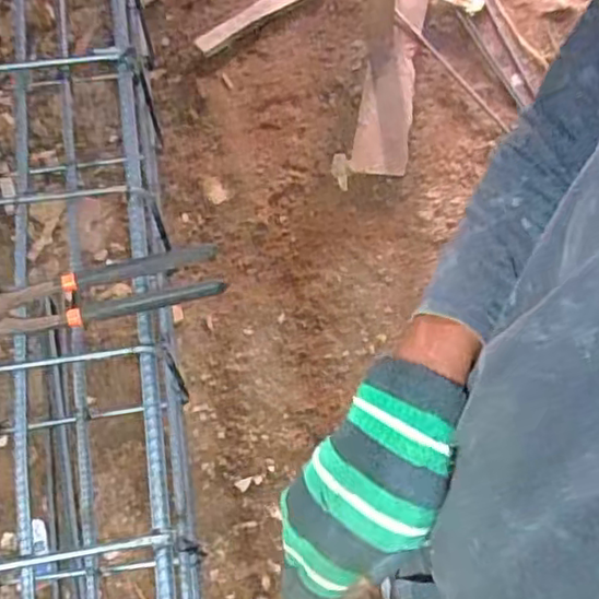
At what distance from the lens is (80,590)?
135.2 cm

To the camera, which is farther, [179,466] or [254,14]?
[254,14]

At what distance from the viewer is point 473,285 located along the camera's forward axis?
1.408 feet

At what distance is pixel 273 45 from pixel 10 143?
0.719 m

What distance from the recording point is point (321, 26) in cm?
186.4

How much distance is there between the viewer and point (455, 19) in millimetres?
1823

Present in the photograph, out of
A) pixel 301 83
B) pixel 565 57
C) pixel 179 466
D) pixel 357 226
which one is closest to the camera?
pixel 565 57

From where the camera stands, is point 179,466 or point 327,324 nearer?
point 179,466

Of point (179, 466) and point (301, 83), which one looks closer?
point (179, 466)

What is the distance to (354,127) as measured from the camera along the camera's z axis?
5.716ft

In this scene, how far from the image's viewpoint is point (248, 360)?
1.486m

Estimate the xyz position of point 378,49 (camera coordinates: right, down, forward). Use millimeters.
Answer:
(205, -639, 1833)

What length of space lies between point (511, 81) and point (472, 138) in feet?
0.664

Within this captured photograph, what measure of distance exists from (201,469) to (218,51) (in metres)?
1.041

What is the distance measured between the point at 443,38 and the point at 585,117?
1518 millimetres

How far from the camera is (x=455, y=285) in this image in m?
0.436

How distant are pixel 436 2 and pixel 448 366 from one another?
5.429 feet

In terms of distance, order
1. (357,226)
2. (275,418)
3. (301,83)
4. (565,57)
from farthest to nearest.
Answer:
(301,83) → (357,226) → (275,418) → (565,57)

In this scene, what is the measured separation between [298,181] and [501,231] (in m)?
1.247

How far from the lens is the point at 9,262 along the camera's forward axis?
5.759 feet

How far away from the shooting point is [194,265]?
1.566m

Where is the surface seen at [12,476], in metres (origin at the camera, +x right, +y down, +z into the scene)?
(-0.577, 0.356, 1.413)

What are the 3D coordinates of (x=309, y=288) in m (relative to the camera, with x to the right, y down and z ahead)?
(0.024, -0.024, 1.547)
